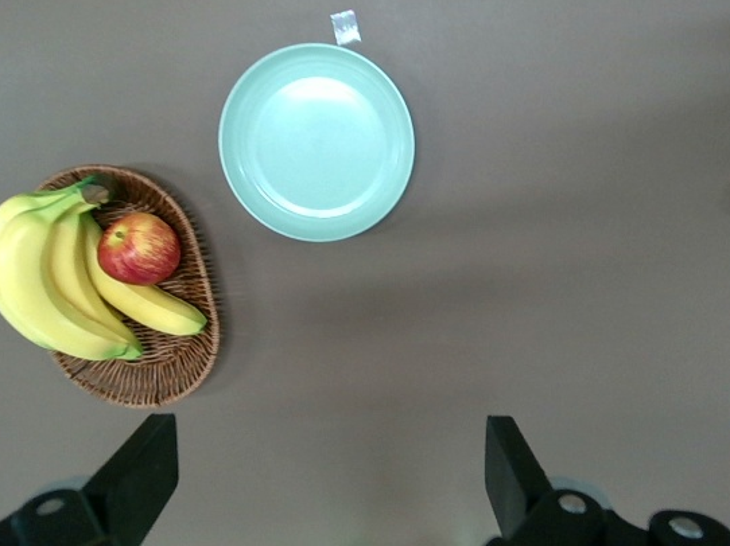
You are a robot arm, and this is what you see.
[request] wrist view, fingers at the pale mint-green plate at (317, 144), up or down?
[reply] Up.
[request] Figure out whether the pale mint-green plate at (317, 144) lies left or right of the hand.
[reply] Left.
[request] How far forward along the approach axis does the pale mint-green plate at (317, 144) sit relative to the gripper's fingertips in mm?
[reply] 390 mm.
